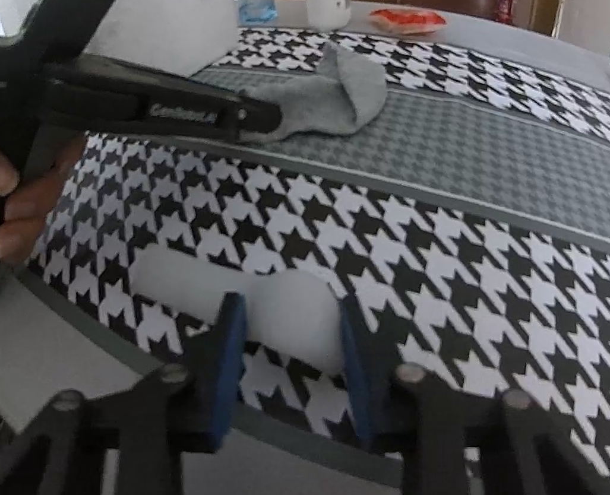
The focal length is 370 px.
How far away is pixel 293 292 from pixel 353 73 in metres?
0.177

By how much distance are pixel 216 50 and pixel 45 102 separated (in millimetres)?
255

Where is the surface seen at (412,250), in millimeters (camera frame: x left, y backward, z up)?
(-46, -153, -2)

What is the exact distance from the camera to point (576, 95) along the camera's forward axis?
0.816 ft

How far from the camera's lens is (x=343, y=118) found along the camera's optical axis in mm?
215

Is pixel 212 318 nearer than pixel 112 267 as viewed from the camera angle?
Yes

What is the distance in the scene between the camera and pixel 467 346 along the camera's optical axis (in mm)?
123

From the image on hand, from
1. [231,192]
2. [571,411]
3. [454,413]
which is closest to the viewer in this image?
[454,413]

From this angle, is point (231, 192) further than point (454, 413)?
Yes

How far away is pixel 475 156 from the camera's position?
7.55 inches

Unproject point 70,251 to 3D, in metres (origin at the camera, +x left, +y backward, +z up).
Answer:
(0.122, -0.162, -0.005)

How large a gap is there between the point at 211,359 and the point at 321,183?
0.389 ft

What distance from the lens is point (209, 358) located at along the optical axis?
0.088 m

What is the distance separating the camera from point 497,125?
8.40 inches

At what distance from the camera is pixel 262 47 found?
1.069 feet

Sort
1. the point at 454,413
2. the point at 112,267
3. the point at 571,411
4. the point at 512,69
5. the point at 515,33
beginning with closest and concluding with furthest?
the point at 454,413, the point at 571,411, the point at 112,267, the point at 512,69, the point at 515,33

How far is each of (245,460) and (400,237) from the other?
11.0 cm

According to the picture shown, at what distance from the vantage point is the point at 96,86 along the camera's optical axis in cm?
9.7

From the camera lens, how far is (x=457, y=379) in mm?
115

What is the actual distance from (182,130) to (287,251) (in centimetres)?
6.7

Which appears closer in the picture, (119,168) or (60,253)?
(60,253)

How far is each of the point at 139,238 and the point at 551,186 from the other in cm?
22.6

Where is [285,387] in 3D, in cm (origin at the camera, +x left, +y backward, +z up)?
(0.6, -11.9, -4.8)
